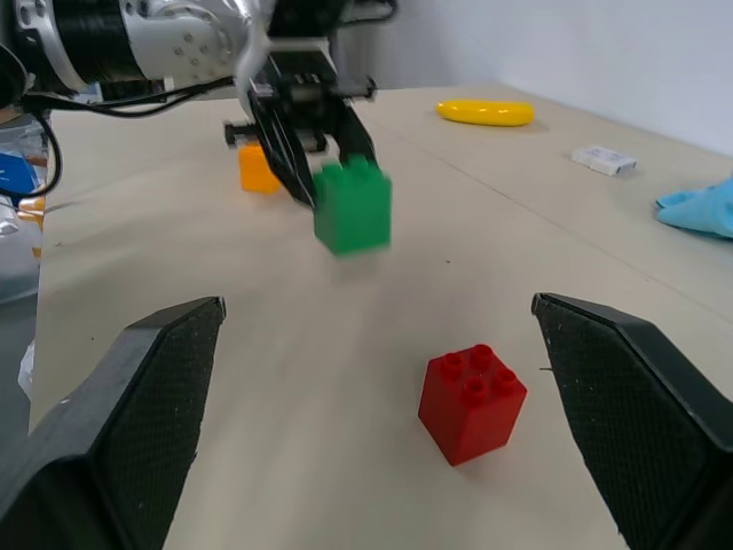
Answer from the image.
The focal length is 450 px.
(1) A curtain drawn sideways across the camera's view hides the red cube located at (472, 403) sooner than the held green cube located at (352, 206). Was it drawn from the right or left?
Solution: Right.
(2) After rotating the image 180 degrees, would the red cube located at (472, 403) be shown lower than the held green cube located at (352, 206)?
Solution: No.
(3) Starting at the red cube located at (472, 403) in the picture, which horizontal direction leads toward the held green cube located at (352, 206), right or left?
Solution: Left.
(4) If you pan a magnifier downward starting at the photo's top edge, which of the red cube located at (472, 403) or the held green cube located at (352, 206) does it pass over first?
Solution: The held green cube.
